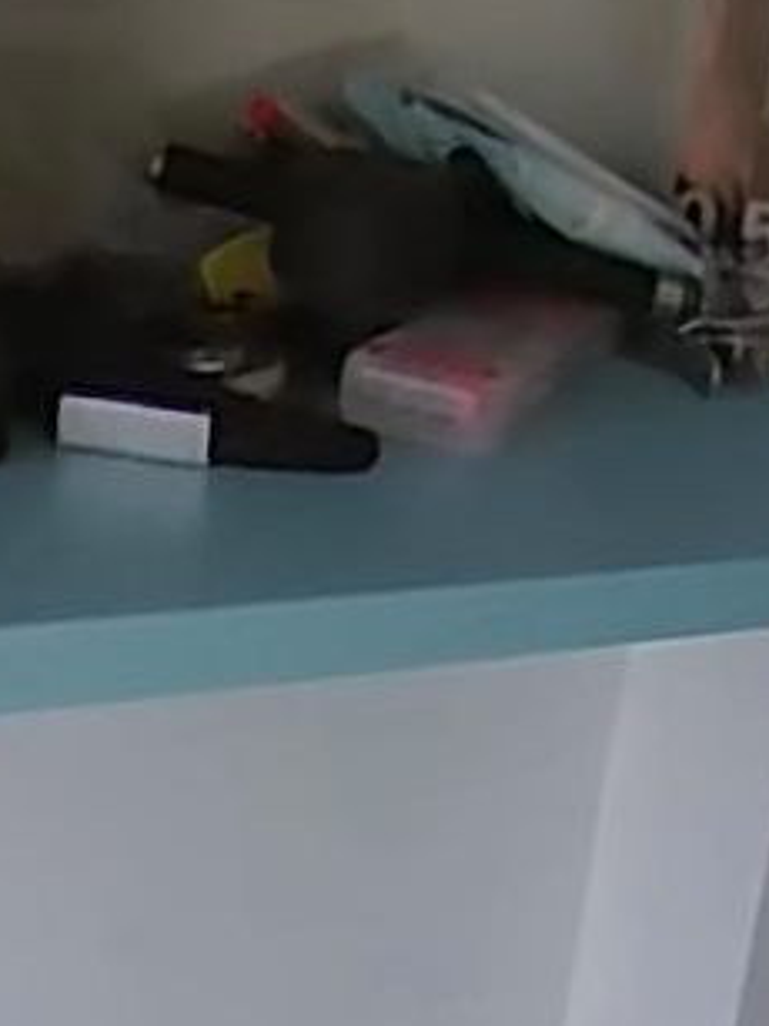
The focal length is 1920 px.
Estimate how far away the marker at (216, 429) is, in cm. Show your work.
Edge pixels: (55, 423), (378, 441)
Real size across the line of sight ≈ 7.5 cm
Size in pixels = √((378 - 55)² + (441 - 423)²) = 324 px
Distance from the camera = focal length × real size / size in pixels = 1920 × 7.5 / 324 = 44.4 cm
